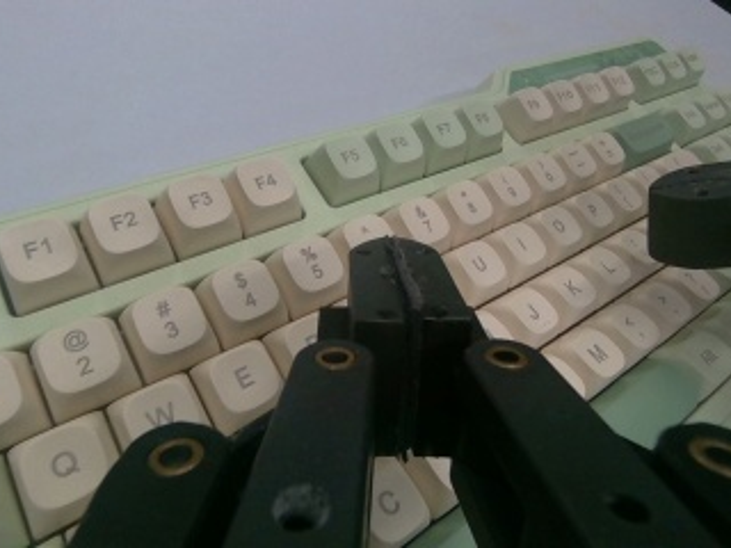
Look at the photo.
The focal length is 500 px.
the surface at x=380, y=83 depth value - 9.4 inches
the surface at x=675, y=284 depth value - 6.6 inches
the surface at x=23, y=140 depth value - 6.5 inches
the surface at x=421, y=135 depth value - 6.5 inches
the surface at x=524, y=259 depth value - 6.0 inches
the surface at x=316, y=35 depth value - 9.7 inches
